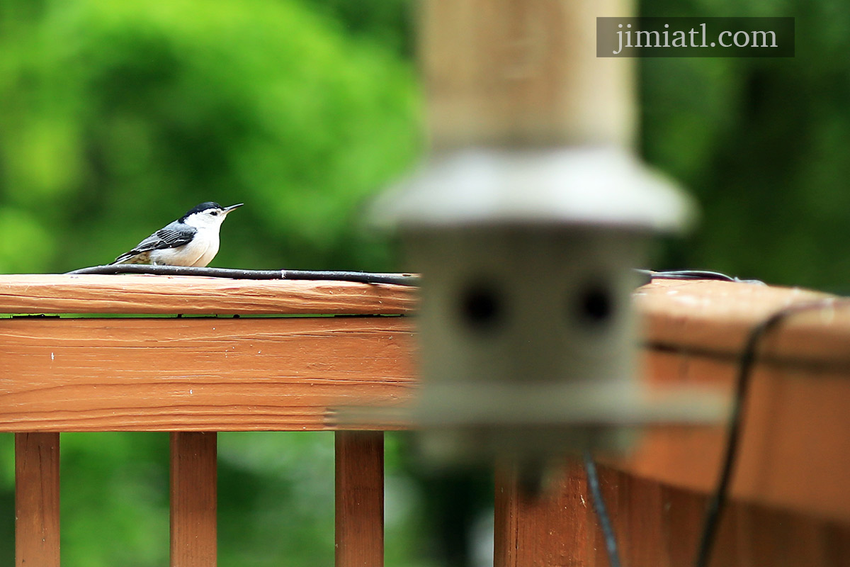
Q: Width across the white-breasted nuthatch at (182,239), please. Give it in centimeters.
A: Approximately 4.4 cm.
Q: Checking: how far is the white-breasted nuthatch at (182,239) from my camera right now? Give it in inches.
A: That's 48.9 in.
